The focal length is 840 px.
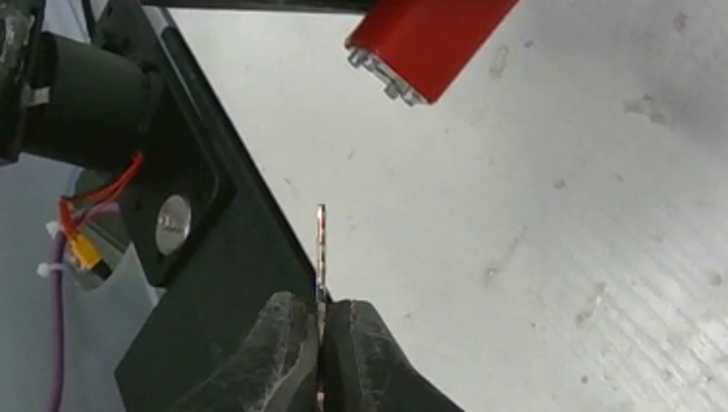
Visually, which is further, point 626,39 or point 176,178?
point 176,178

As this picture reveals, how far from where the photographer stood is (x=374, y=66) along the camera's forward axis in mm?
162

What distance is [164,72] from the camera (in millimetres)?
439

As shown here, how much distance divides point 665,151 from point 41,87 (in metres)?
0.28

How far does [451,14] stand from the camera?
15.7cm

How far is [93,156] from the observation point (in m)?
0.42

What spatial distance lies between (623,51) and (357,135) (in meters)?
0.12

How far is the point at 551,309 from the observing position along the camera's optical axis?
250 mm

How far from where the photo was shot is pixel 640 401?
8.82 inches

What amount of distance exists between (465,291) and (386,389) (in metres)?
0.18

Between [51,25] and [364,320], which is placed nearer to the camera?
[364,320]

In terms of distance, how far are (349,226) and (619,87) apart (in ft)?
0.39

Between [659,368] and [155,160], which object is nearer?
[659,368]

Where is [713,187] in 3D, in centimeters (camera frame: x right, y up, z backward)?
(9.2, 0.5, -22.2)

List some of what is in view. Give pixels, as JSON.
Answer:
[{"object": "thin silver key", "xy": [322, 243]}]

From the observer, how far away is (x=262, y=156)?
0.37m

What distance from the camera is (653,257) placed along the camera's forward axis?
0.23 metres

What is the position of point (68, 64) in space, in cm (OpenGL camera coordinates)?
(-14.3, 6.8, -39.8)
